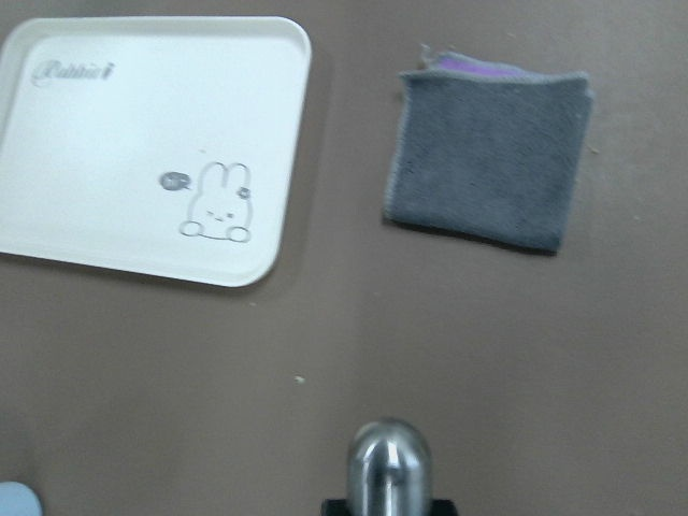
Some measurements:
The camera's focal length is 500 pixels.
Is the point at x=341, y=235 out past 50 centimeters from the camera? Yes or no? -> no
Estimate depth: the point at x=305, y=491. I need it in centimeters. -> 33.8
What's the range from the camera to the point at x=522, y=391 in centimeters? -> 32.0
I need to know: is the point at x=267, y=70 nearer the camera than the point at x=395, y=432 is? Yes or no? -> no
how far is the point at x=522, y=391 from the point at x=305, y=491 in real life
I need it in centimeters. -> 16.0
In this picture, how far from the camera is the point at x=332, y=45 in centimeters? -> 40.2
